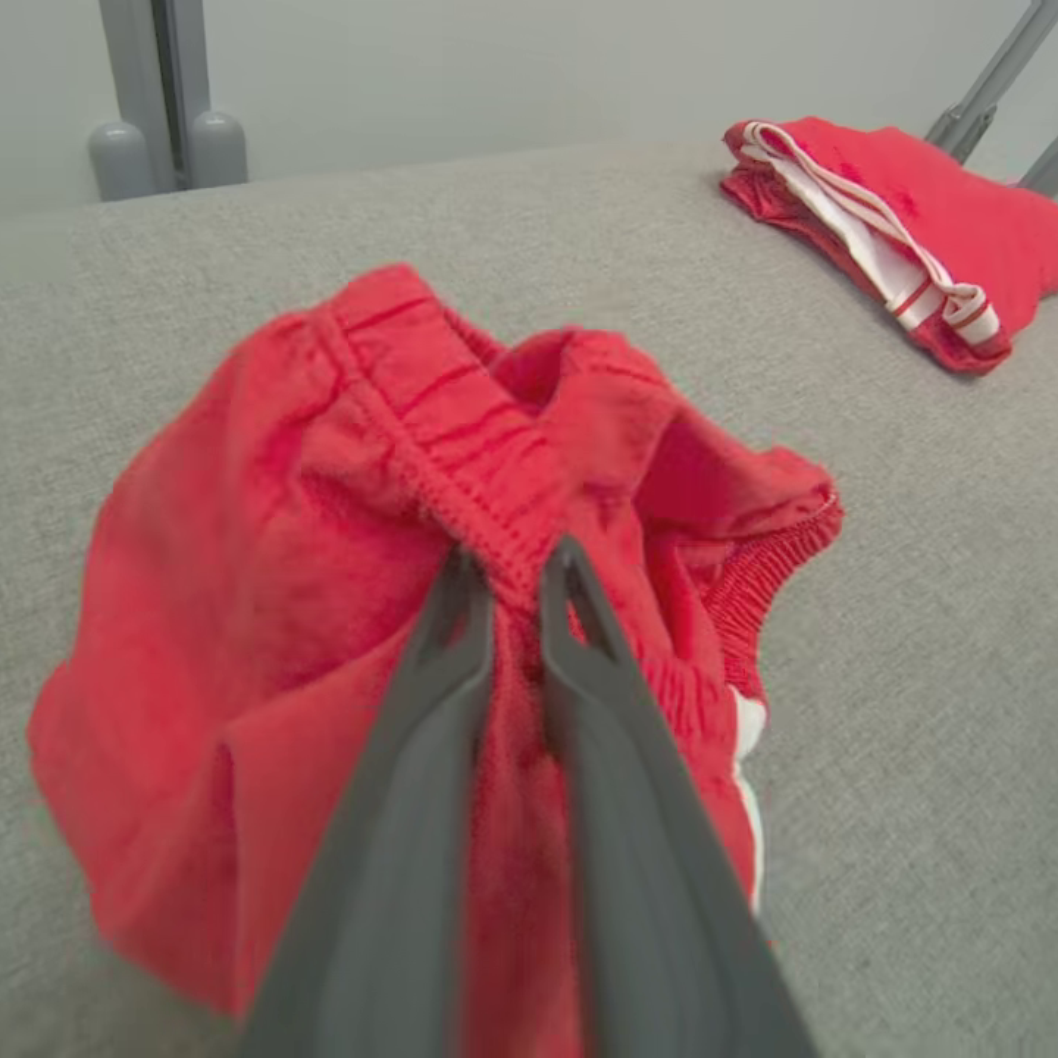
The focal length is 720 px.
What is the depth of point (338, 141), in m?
0.587
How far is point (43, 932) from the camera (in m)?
0.137
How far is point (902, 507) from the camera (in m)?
0.268
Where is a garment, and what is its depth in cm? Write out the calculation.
Position in the image: (957, 247)
Edge pixels: (793, 122), (1033, 311)
Size in pixels = sqrt((1033 - 793)^2 + (311 - 122)^2) = 305 px
Real size: about 15.8 cm
Depth = focal length * real size / size in pixels = 720 * 15.8 / 305 = 37.3 cm
